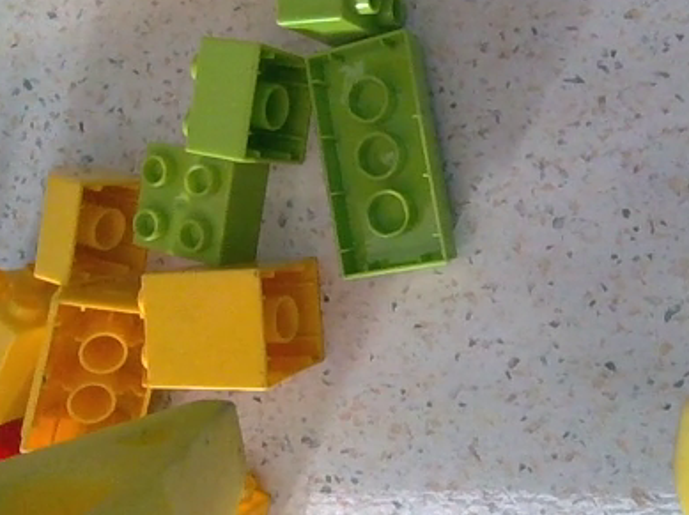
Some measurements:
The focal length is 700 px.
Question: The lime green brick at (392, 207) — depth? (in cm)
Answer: 19.2

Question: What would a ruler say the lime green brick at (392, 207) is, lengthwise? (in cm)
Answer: 6.5

